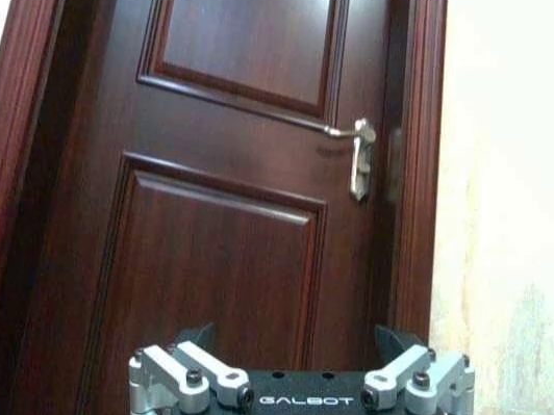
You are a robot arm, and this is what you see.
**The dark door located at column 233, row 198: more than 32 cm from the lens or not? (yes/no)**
yes

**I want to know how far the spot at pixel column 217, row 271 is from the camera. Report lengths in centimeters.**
70.6 cm

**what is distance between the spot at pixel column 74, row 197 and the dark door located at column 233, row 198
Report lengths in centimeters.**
32.4 cm

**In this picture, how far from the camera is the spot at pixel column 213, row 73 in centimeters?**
77.2 cm

